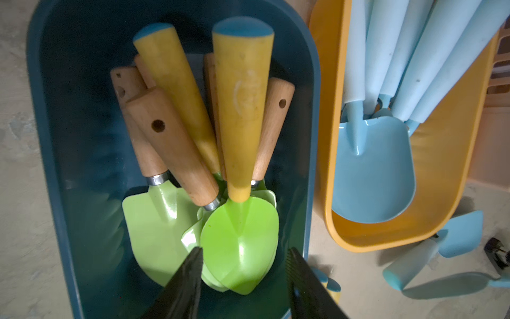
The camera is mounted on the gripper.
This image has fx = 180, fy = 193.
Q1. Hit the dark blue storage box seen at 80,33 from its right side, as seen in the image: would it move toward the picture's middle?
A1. No

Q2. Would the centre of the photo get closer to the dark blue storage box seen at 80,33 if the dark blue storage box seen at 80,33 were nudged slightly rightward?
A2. Yes

